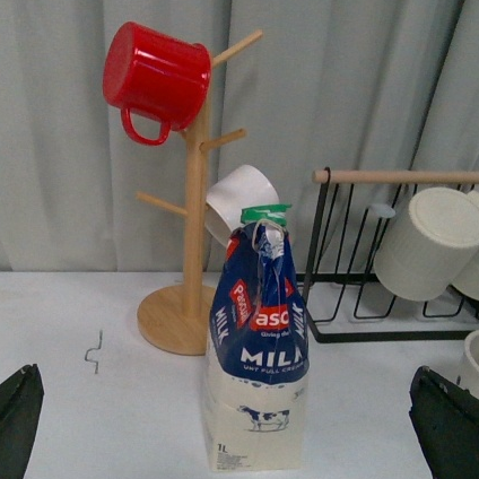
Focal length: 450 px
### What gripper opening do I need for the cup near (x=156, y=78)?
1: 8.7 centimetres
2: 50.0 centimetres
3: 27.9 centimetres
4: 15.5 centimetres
1

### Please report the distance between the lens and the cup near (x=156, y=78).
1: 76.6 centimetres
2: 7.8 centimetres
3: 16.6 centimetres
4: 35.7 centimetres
4

